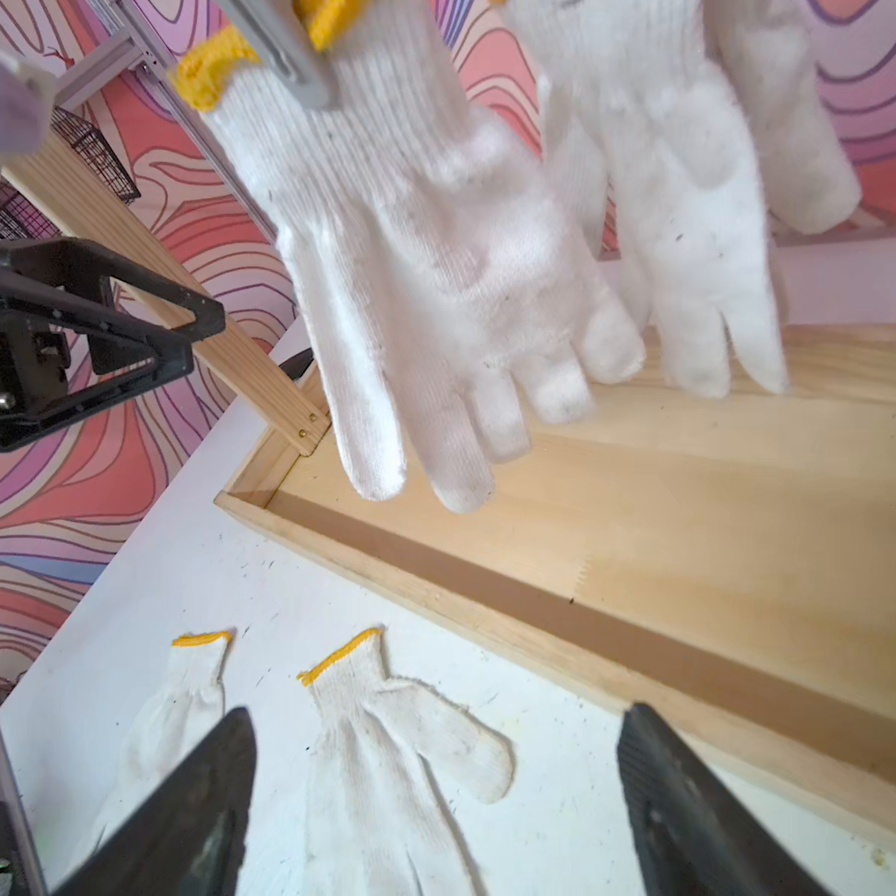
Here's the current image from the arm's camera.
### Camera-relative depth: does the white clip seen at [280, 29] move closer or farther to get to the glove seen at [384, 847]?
farther

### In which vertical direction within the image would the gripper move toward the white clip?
up

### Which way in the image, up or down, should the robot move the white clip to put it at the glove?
down

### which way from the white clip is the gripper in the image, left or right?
right

